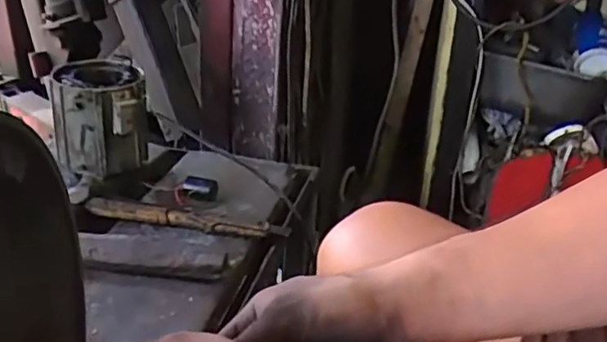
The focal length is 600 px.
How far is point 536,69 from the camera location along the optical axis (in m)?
1.12

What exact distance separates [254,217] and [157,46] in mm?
448

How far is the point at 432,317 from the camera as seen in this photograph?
1.185ft

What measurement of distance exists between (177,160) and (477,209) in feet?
1.97

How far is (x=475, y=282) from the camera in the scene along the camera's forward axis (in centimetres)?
36.2

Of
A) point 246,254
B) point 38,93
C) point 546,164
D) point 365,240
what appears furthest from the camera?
point 38,93

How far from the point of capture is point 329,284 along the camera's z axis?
355mm

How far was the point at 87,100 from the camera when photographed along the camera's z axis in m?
0.78

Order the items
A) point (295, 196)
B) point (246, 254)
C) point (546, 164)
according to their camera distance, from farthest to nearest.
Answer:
point (546, 164) > point (295, 196) > point (246, 254)

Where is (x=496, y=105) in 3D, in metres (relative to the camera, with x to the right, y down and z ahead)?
(0.397, -0.136, 1.238)

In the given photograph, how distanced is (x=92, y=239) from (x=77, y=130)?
21.0cm

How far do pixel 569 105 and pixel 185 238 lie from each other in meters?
0.83

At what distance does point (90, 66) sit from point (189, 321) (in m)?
0.43

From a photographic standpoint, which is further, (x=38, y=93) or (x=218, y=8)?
(x=38, y=93)

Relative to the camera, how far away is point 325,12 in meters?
1.13

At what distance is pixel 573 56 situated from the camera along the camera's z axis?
120.5 centimetres

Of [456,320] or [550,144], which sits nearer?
[456,320]

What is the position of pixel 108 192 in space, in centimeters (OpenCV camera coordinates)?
(-25.9, 2.9, 79.8)

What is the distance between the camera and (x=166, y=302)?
62.7 cm

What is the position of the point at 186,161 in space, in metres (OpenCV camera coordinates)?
(-0.181, -0.015, 0.927)

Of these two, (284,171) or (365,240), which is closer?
(365,240)

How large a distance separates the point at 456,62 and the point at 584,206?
2.762ft

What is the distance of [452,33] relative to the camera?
1.15 metres
